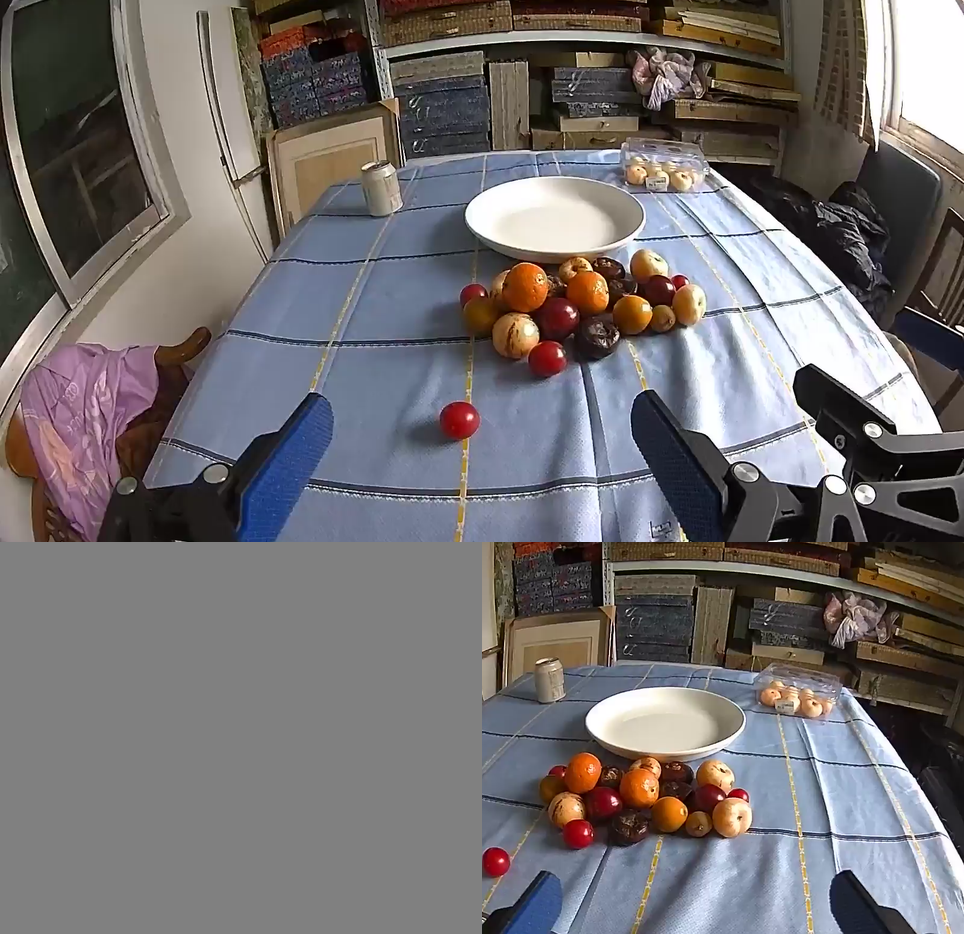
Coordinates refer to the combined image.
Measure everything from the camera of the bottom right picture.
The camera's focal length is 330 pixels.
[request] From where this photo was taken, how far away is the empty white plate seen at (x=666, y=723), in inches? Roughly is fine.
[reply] 22
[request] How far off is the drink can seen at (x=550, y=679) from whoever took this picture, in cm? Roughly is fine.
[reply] 61
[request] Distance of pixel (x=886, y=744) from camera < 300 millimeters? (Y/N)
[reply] N
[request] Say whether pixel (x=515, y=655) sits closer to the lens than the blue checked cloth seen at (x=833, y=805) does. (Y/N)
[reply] N
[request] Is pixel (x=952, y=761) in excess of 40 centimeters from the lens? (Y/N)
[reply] Y
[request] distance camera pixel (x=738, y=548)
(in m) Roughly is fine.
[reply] 1.32
